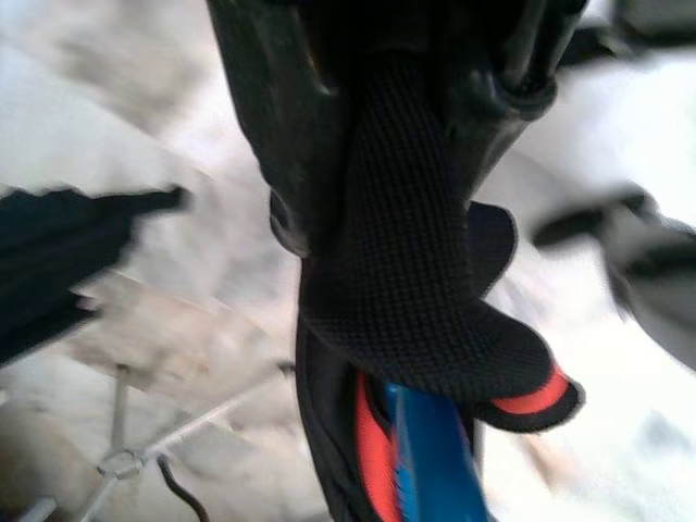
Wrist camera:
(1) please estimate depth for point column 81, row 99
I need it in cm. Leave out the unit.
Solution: 86.3
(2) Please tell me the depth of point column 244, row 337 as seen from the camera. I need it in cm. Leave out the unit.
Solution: 94.1
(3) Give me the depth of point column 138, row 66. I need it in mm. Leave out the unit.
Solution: 825
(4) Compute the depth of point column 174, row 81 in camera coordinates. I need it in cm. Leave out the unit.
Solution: 81.7
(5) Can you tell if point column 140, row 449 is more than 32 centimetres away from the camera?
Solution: yes
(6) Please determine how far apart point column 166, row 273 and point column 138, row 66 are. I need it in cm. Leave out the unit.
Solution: 40.8
